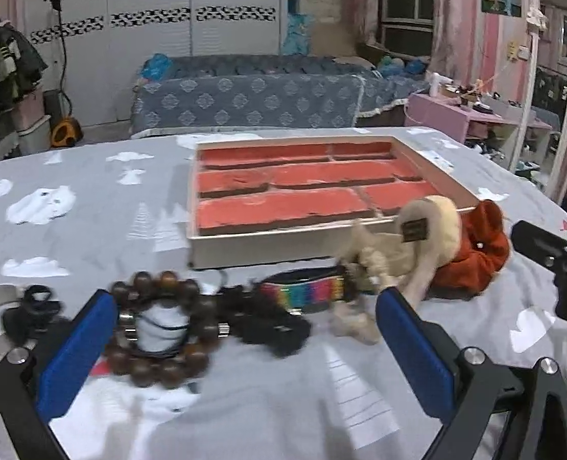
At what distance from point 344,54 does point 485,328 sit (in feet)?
13.202

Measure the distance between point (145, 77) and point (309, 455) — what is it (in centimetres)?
265.1

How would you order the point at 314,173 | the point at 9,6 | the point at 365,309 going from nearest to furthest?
1. the point at 365,309
2. the point at 314,173
3. the point at 9,6

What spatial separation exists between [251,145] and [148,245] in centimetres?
23.4

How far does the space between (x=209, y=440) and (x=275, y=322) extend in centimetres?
9.2

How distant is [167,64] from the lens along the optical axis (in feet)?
8.121

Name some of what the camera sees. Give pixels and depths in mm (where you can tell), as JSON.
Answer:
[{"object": "bed sheet", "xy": [244, 399], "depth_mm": 173}, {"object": "small black clip", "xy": [32, 312], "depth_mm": 157}, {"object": "rainbow band", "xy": [303, 289]}]

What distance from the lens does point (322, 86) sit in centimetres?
160.5

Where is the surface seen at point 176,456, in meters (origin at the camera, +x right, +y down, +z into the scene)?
(-0.054, 0.129, 0.135)

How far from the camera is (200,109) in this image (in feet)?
4.765

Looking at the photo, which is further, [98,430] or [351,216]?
[351,216]

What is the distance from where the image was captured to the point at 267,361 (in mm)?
198

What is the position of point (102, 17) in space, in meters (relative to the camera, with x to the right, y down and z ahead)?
(-1.856, -2.227, 2.340)

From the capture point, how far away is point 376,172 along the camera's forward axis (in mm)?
451

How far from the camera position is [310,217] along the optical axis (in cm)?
34.5

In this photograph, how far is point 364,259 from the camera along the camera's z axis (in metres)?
0.227

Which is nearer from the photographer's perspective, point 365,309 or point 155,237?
point 365,309

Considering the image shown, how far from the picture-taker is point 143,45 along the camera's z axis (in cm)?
268.9
